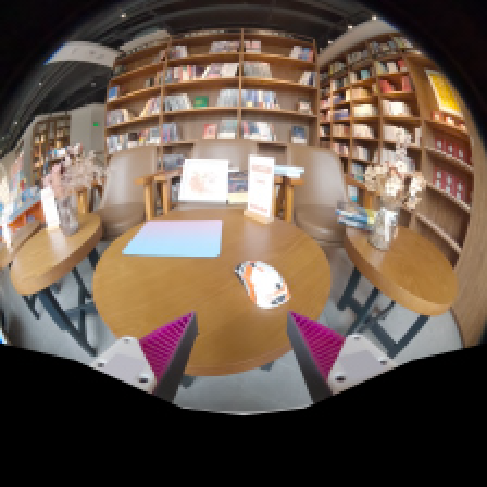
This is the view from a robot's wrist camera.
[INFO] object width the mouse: 7 centimeters
